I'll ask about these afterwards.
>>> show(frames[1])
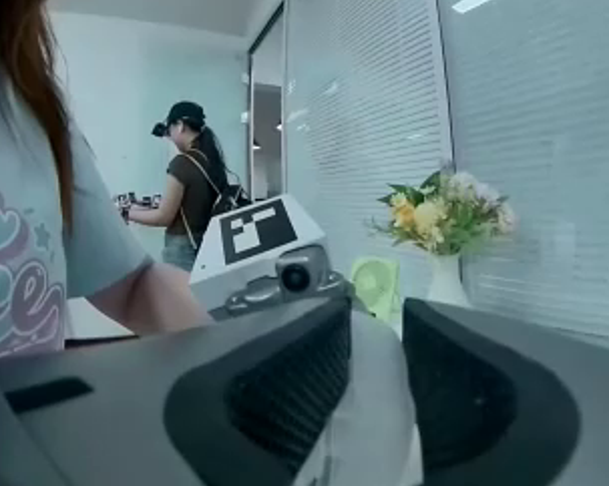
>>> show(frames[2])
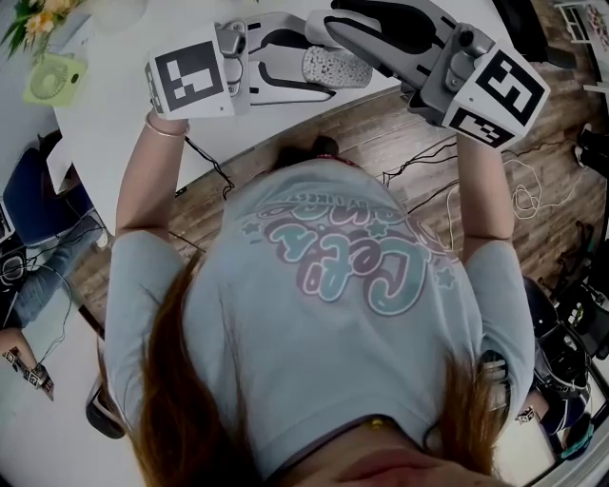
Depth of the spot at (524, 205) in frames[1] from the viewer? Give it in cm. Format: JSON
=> {"answer_cm": 51.8}
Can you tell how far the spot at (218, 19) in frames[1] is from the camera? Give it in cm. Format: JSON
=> {"answer_cm": 220.4}
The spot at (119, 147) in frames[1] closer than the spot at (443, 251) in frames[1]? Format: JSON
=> {"answer": false}
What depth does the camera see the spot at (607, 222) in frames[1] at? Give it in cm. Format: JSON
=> {"answer_cm": 37.0}
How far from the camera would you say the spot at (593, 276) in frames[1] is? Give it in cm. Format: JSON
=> {"answer_cm": 41.4}
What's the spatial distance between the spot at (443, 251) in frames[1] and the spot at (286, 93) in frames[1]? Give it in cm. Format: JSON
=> {"answer_cm": 141.3}
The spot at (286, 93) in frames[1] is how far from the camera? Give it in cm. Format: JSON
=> {"answer_cm": 158.1}
